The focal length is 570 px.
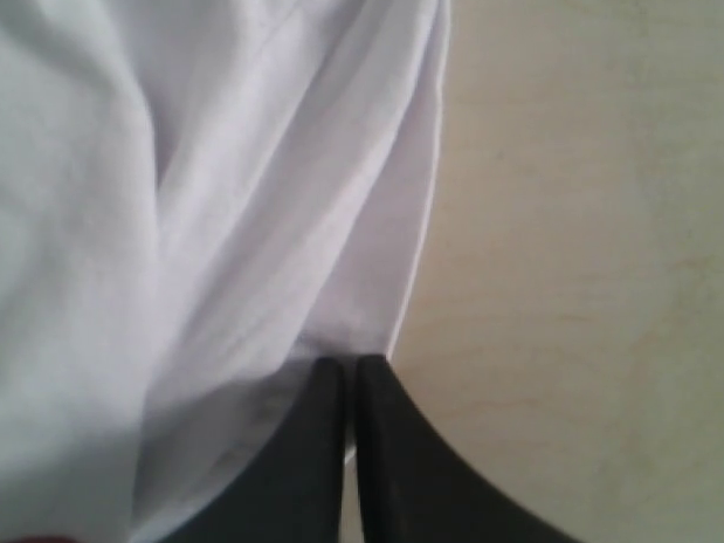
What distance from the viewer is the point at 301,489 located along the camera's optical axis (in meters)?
0.07

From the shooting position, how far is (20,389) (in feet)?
0.35

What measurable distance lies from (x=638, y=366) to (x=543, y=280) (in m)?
0.03

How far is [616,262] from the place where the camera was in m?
0.12

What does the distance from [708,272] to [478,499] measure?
0.265ft

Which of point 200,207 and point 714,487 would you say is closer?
point 200,207

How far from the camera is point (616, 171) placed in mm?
116

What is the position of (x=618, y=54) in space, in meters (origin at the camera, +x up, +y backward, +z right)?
(0.042, -0.111, 0.050)

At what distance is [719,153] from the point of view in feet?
0.38

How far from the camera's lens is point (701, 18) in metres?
0.11

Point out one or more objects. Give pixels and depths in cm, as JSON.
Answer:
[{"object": "white t-shirt", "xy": [160, 222], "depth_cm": 10.7}]

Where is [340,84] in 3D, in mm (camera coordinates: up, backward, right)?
(35, -107, -4)

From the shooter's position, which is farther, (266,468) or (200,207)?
(200,207)

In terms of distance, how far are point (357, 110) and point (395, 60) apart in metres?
0.01

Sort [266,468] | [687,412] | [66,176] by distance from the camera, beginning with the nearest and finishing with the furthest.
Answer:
[266,468] → [66,176] → [687,412]

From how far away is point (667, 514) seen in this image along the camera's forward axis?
0.13 m

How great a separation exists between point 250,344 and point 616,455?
0.272ft

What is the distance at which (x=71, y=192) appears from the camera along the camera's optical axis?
0.10m
